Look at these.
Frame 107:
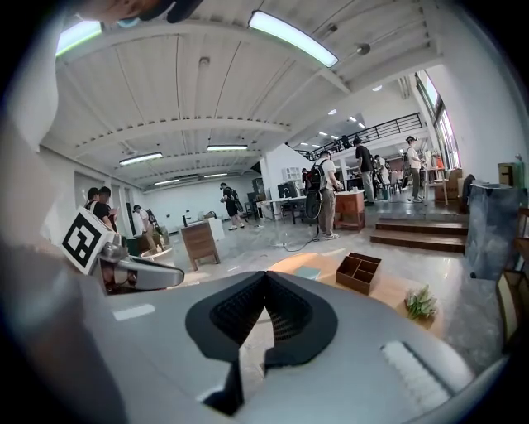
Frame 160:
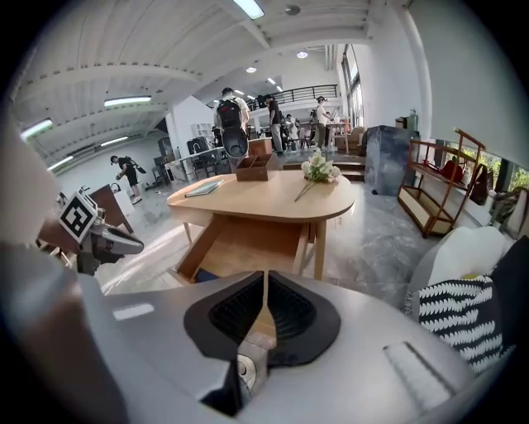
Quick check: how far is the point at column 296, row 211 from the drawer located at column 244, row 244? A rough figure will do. 0.2 metres.
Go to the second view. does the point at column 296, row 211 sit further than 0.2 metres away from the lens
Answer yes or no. Yes.
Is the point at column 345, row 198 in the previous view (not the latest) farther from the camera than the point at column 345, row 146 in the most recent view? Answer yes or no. No.
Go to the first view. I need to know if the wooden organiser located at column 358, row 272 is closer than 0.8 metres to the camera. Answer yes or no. Yes.
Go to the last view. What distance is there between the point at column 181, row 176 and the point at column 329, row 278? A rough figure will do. 4.7 metres.
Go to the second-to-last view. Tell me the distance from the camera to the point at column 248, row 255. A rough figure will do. 2.1 metres.
